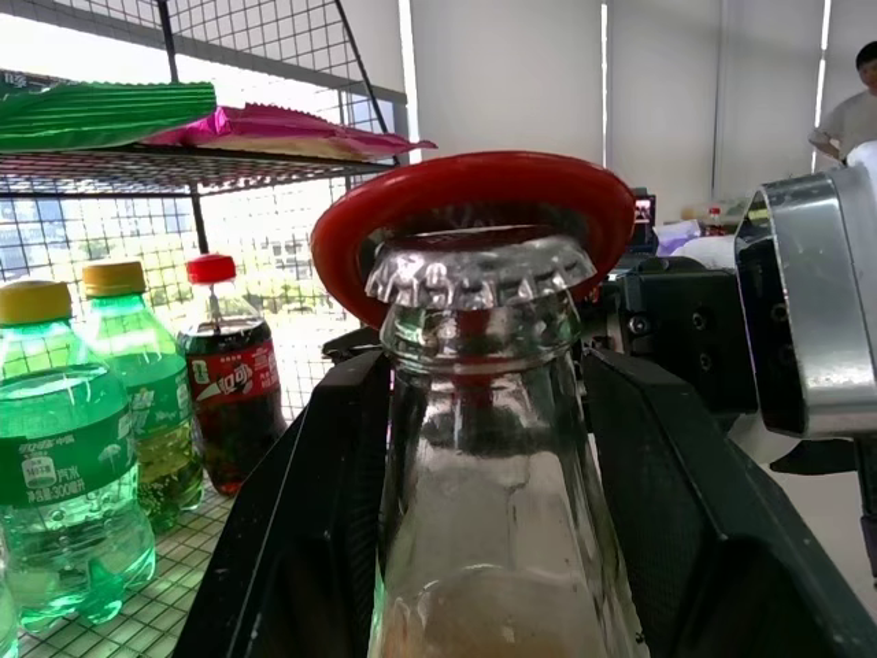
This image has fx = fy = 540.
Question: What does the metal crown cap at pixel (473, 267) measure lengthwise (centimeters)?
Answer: 3.4 centimeters

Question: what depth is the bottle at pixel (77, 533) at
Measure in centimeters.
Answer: 24.0 centimeters

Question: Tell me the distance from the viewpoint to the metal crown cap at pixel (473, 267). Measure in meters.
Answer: 0.074 meters

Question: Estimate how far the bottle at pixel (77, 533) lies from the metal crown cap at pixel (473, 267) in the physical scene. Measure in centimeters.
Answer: 25.5 centimeters

